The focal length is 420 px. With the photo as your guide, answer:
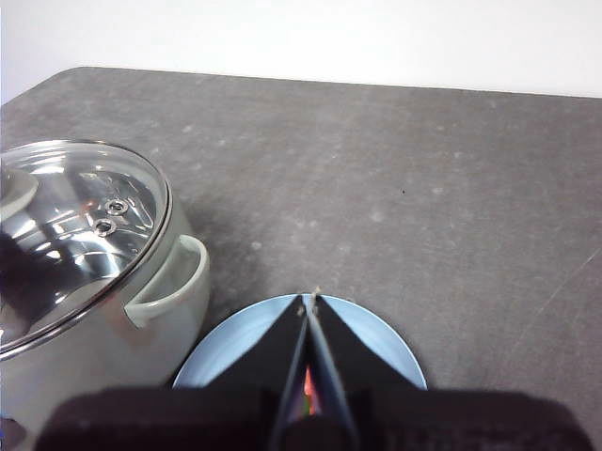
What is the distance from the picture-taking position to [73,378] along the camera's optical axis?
0.28 m

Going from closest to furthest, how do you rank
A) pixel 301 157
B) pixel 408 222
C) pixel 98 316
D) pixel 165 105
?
pixel 98 316 → pixel 408 222 → pixel 301 157 → pixel 165 105

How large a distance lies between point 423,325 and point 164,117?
56.1 centimetres

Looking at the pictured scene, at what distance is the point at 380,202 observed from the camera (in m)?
0.52

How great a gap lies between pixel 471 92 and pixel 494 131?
4.79 inches

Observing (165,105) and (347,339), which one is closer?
(347,339)

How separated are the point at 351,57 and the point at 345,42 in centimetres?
2.7

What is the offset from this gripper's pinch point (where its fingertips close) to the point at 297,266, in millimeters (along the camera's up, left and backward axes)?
(-19, 12, -320)

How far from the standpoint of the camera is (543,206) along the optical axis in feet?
1.59

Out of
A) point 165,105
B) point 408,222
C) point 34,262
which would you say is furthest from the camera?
point 165,105

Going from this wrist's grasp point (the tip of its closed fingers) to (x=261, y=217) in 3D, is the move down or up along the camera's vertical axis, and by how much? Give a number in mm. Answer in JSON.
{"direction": "up", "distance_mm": 34}

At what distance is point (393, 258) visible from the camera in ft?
1.47

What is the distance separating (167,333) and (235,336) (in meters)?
0.08

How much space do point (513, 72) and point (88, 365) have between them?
27.15 inches

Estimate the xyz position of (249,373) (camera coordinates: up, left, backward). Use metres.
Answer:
(-0.029, 0.012, -0.083)

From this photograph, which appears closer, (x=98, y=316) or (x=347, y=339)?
(x=347, y=339)

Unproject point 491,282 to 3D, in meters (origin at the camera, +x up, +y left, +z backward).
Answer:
(-0.057, -0.178, -0.415)

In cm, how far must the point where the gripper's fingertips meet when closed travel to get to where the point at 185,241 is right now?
21.6

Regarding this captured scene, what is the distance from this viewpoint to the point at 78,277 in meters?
0.44

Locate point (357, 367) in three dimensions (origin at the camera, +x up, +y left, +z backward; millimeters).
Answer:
(-29, -10, -86)

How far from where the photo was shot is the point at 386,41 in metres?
0.70

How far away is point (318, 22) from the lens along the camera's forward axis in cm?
71.3

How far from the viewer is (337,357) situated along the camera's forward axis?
9.0 centimetres

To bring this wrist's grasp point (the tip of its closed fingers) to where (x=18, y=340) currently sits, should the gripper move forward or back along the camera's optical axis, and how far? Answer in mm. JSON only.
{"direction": "forward", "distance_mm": 110}

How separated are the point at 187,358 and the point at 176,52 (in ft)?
2.25

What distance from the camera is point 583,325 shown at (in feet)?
1.22

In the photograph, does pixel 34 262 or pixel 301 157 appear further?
pixel 301 157
